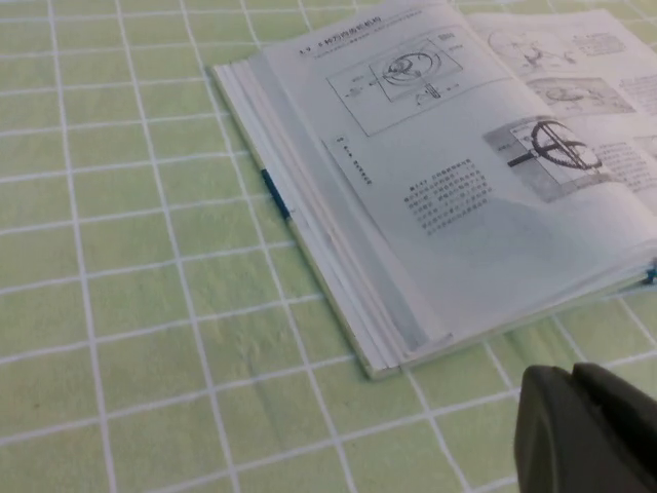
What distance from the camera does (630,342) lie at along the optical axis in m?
0.338

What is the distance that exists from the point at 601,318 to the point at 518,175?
9.2 cm

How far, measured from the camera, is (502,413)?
30.2 centimetres

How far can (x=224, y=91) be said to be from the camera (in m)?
0.426

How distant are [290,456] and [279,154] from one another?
193 millimetres

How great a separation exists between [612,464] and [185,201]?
310 mm

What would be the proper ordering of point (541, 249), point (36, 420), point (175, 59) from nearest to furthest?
1. point (36, 420)
2. point (541, 249)
3. point (175, 59)

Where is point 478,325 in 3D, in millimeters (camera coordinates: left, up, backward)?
(-78, -35, -316)

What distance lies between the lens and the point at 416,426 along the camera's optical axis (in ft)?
0.955

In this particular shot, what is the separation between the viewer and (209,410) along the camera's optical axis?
0.281m

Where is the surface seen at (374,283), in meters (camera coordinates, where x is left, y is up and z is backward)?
(-0.026, -0.015, -0.332)

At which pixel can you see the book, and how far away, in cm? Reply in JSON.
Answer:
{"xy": [441, 185], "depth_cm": 36.0}

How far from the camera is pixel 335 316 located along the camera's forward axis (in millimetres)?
322

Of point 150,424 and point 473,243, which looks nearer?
point 150,424

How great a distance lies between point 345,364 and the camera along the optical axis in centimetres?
30.6

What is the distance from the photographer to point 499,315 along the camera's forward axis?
1.041ft

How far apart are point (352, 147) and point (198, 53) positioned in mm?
147

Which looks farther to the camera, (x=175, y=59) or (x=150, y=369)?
(x=175, y=59)
